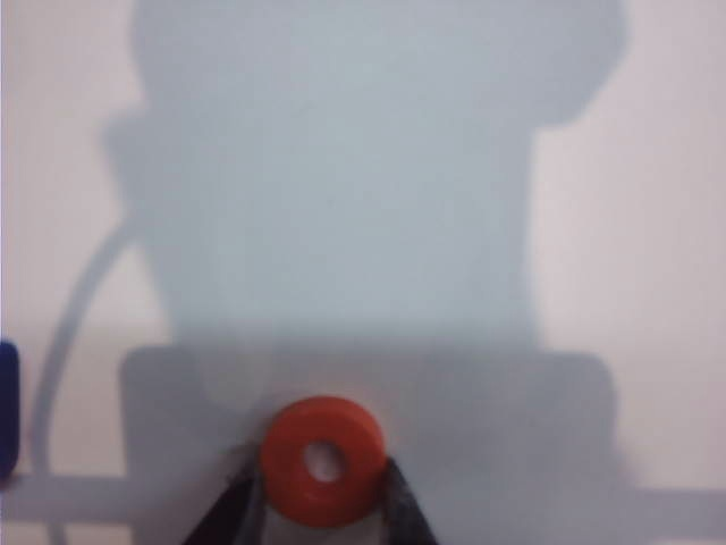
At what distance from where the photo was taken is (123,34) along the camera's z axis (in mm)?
88

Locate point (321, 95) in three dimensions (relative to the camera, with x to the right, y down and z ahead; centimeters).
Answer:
(-0.8, -3.0, 8.9)

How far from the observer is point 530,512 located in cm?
10.3

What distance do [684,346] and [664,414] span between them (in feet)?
0.04

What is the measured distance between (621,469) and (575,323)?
0.03 metres

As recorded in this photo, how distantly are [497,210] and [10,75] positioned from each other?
88mm

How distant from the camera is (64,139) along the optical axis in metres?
0.09

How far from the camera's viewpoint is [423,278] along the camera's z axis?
95 millimetres

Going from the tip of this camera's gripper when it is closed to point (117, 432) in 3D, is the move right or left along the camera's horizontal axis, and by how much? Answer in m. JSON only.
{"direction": "left", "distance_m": 0.041}

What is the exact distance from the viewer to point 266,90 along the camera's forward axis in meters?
0.09

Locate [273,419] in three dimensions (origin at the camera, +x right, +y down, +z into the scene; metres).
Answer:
(-0.018, 0.028, 0.098)

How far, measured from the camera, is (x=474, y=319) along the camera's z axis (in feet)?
0.32

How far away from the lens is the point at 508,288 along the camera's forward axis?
0.10 metres

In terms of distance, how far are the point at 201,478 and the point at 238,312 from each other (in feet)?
0.12

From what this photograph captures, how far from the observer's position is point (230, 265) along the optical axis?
0.312 ft

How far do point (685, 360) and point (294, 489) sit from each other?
0.08 metres

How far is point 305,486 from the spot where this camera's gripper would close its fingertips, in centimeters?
0.5

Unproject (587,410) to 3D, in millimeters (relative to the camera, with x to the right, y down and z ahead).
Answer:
(42, 27, 99)

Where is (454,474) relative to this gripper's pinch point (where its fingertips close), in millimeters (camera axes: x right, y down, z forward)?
(26, 3, 6)

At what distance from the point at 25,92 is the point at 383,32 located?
0.06m

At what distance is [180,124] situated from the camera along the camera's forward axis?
0.09 metres
